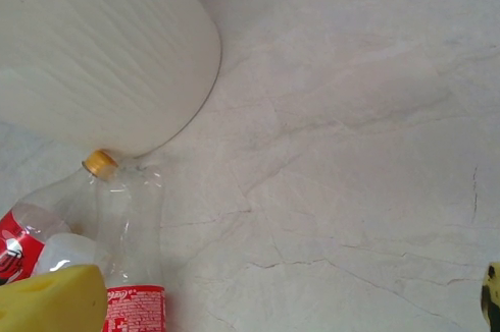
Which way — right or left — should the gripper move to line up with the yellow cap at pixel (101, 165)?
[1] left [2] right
1
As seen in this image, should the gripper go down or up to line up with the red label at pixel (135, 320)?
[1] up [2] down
2
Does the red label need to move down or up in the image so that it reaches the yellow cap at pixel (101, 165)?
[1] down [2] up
2
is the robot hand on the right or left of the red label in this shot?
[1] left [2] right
2
